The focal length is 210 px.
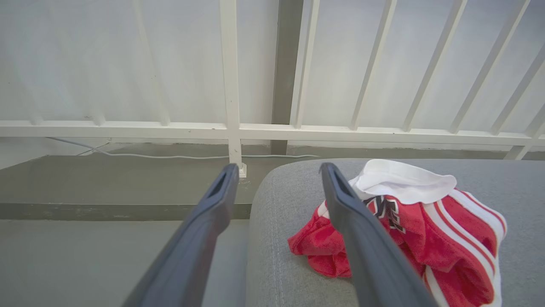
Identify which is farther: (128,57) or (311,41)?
(128,57)

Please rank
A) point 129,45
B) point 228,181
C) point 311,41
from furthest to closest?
point 129,45
point 311,41
point 228,181

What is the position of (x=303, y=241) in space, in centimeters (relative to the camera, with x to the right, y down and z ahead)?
(3.2, 8.9, 20.8)

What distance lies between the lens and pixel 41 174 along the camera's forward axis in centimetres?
67.7

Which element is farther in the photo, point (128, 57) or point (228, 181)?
point (128, 57)

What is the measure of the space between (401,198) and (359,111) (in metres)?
0.531

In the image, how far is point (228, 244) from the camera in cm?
59.3

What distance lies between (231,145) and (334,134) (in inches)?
13.15

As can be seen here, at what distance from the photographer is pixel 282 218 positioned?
29.2 centimetres

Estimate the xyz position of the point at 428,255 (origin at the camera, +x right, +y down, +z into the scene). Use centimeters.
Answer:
(12.7, 8.3, 16.3)

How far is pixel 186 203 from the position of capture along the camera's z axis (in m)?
0.617

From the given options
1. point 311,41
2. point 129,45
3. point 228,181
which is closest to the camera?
point 228,181

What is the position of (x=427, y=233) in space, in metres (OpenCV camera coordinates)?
(0.124, 0.065, 0.162)

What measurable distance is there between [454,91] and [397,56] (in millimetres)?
241

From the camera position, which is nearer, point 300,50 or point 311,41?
point 311,41

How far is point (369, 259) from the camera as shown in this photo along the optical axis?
6.0cm

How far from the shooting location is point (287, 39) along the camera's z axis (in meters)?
0.684

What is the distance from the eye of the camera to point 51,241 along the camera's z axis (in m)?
0.558

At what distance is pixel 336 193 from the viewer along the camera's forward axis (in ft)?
0.274

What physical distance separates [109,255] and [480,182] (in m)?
0.840

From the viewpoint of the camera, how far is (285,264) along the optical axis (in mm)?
241

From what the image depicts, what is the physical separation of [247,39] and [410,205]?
75.6 centimetres

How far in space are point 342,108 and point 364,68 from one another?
0.563ft
